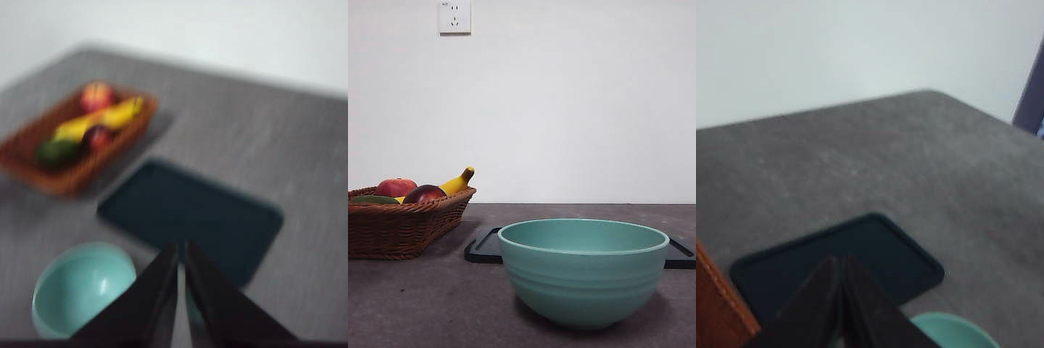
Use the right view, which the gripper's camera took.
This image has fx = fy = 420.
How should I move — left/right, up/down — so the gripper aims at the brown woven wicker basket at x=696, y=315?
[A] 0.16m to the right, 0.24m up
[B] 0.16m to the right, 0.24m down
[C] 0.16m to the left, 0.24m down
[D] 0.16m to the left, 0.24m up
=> [C] 0.16m to the left, 0.24m down
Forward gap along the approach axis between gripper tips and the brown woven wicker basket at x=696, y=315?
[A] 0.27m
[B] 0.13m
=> [A] 0.27m
